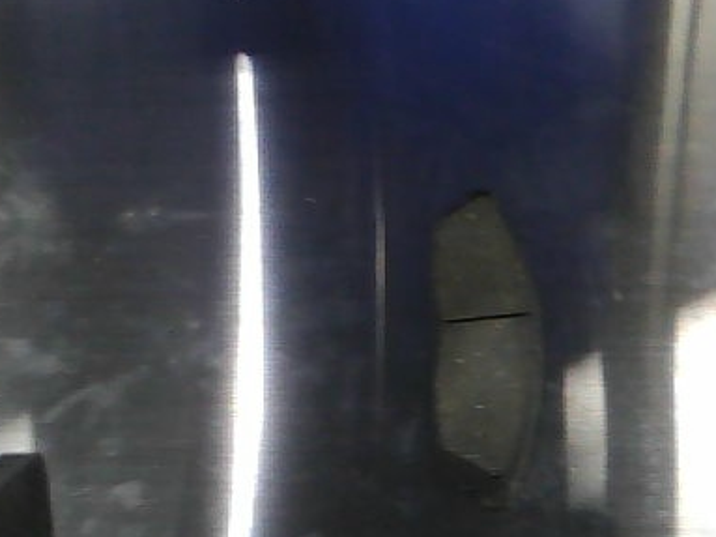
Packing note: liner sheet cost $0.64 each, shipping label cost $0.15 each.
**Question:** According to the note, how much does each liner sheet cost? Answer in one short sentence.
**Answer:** Each liner sheet costs $0.64.

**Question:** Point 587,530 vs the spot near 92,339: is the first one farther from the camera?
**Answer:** No

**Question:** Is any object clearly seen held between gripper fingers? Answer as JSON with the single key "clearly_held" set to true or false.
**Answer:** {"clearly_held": false}

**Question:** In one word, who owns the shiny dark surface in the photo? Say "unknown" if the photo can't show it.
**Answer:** Unknown

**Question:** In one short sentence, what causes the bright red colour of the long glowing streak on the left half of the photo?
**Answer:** The long bright streak is white, not red.

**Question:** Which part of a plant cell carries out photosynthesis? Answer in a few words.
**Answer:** The chloroplast

